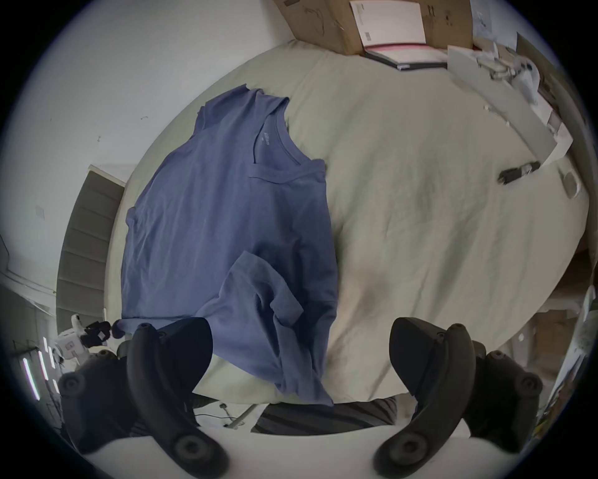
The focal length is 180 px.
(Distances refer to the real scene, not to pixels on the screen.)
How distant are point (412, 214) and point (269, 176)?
174mm

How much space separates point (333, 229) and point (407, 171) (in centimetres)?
10.2

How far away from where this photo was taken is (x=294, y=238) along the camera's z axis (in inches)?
7.11

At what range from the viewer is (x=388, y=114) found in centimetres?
18.0

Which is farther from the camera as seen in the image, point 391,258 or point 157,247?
point 157,247

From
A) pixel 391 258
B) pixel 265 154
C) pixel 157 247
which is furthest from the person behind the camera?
pixel 157 247

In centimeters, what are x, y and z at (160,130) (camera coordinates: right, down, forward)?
(-85.3, -67.1, 72.9)

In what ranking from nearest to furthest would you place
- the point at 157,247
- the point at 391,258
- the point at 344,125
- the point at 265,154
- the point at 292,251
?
the point at 391,258
the point at 292,251
the point at 344,125
the point at 265,154
the point at 157,247

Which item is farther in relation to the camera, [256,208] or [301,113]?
[301,113]

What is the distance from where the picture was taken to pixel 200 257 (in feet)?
0.760

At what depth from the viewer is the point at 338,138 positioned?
0.647 ft

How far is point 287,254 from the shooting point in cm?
17.5

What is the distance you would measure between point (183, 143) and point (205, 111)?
13.5cm

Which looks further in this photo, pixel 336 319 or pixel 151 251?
pixel 151 251

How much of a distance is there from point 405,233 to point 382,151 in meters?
0.099

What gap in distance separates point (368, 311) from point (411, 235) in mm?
79

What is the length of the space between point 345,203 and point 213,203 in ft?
0.650

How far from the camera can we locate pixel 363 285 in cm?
14.7

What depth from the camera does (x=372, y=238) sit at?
154 millimetres

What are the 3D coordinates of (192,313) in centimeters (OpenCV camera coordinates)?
(-15.9, 11.0, 21.9)

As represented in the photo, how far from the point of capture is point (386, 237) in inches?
5.89

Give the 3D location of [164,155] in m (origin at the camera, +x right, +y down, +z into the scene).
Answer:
(-0.495, -0.309, 0.478)

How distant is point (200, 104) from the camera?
1.714 feet
